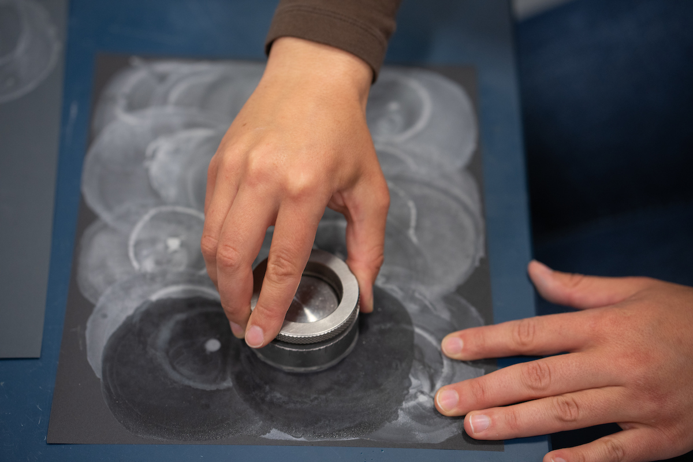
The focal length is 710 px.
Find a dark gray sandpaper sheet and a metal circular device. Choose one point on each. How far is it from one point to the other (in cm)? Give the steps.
Dark gray sandpaper sheet: at (248, 374), depth ≈ 36.5 cm
Metal circular device: at (315, 317), depth ≈ 36.3 cm
Offset in the image plane ≈ 4.5 cm
Depth offset = 36.5 − 36.3 = 0.2 cm
Distance = √(offset in the image plane² + depth offset²) = √(4.5² + 0.2²) = 4.5 cm
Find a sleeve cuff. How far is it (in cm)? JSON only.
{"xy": [330, 32], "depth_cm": 39.3}
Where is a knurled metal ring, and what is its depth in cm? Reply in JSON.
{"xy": [340, 288], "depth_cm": 36.9}
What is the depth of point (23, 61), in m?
0.471
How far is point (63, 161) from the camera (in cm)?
43.4
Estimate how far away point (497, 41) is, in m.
0.494
